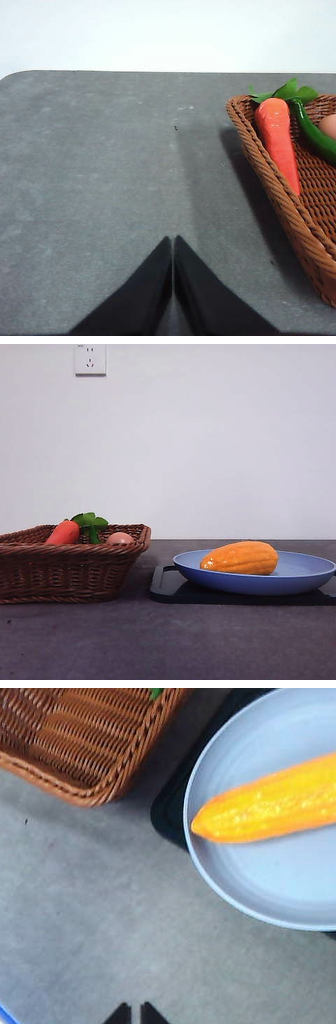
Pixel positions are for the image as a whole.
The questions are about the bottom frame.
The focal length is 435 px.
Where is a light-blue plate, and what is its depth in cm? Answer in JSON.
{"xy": [319, 887], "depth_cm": 31.8}
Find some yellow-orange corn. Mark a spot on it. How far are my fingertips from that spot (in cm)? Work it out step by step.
Where the fingertips would meet: pixel (137, 1015), depth ≈ 12.3 cm
Yellow-orange corn: pixel (294, 795), depth ≈ 30.1 cm
Ahead = object depth - fingertip depth = 30.1 - 12.3 = 17.8 cm
Right of the fingertips ≈ 11.0 cm
Down from the fingertips ≈ -10.8 cm
Total distance = √(ahead² + right² + down²) = √(17.8² + 11.0² + (-10.8)²) = 23.5 cm
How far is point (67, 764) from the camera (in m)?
0.44
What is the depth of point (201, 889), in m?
0.36
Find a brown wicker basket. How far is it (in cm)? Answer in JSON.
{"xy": [77, 728], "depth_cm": 44.6}
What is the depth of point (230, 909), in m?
0.35
